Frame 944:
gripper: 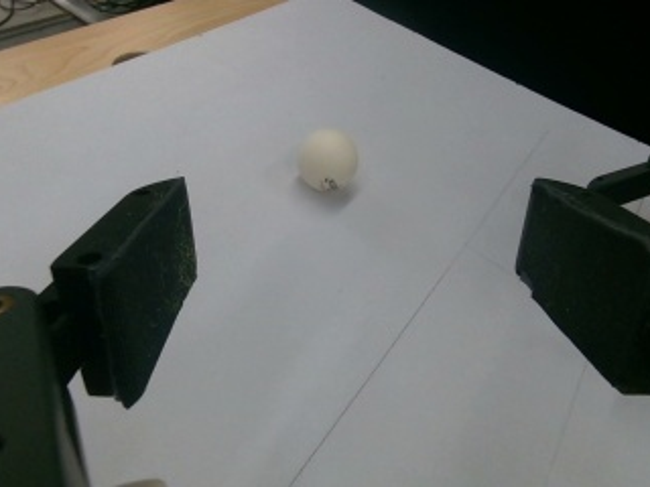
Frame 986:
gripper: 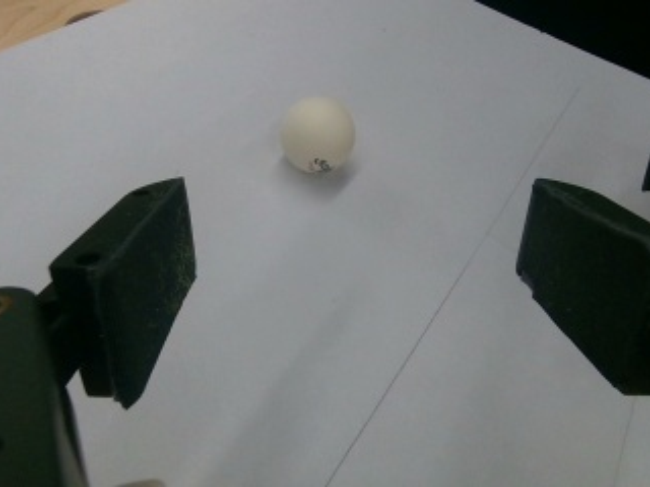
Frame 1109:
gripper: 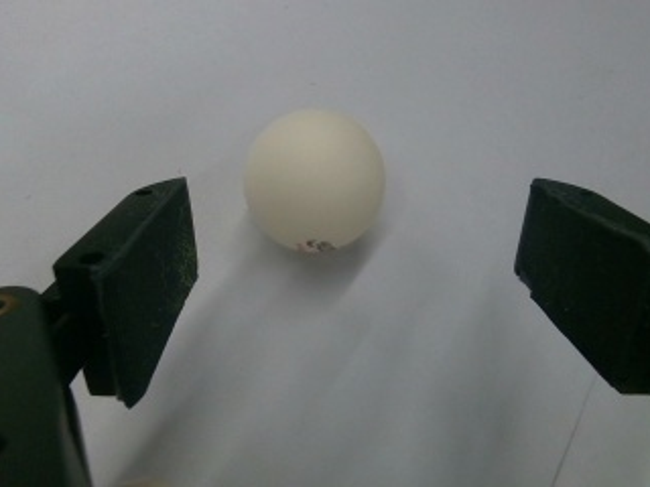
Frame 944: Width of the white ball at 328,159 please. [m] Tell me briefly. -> About 0.039 m, judging by the image.
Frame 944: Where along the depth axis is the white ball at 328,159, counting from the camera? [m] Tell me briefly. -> Maybe 0.270 m.
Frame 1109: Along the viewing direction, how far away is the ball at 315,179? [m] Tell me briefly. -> Somewhere near 0.107 m.
